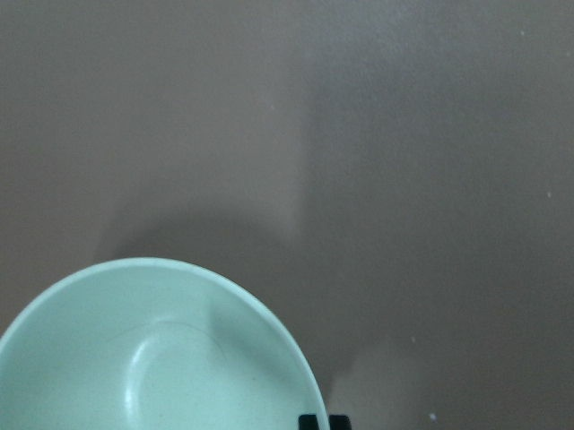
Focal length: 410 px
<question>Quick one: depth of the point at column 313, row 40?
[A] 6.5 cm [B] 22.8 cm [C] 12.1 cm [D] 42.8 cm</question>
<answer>[B] 22.8 cm</answer>
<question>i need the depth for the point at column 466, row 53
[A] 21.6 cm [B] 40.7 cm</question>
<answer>[A] 21.6 cm</answer>
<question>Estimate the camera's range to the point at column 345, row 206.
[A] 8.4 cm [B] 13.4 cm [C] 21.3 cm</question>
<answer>[C] 21.3 cm</answer>
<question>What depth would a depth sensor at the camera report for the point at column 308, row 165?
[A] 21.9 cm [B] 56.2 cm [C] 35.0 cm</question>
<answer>[A] 21.9 cm</answer>
